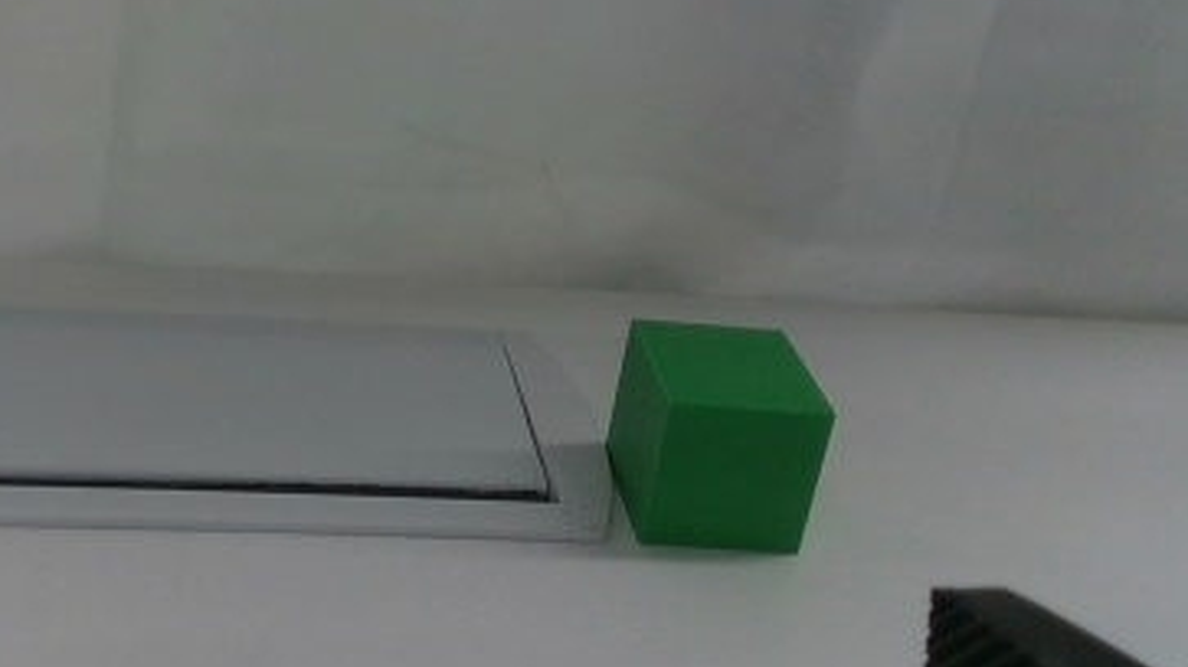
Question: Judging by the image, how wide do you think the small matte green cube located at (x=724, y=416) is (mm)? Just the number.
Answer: 67

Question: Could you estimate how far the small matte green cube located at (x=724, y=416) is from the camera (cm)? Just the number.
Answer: 42.4

